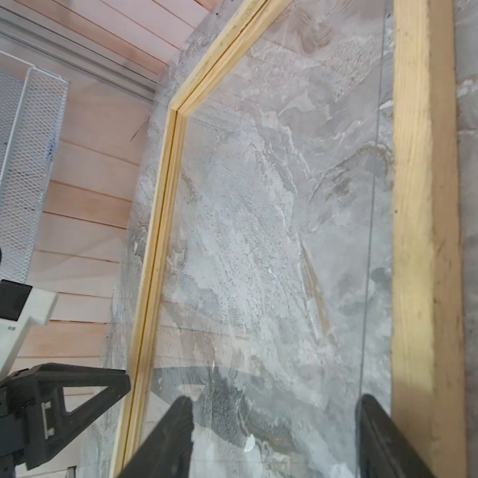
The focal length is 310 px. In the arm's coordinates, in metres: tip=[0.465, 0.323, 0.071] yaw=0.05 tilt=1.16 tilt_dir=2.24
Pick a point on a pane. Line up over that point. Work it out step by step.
Pane: at (273, 340)
Where the gripper would land: (373, 400)
Gap right in the image: about -0.065 m
Gap up in the image: about 0.026 m
Image right, in the arm's axes = (cos(yaw), sin(yaw)) = (cos(0.05), sin(0.05)) = (0.999, 0.050)
Image up, in the arm's axes = (-sin(yaw), cos(yaw)) = (-0.050, 0.999)
Move = gap right * image right + gap up * image up = -0.065 * (0.999, 0.050) + 0.026 * (-0.050, 0.999) = (-0.066, 0.023) m
Goal = tip + move = (0.465, 0.323) + (-0.066, 0.023) = (0.399, 0.346) m
Distance to move = sqrt((-0.066)^2 + 0.023^2) = 0.070 m
Lined up already (within 0.02 m)? 0.070 >= 0.02, so no
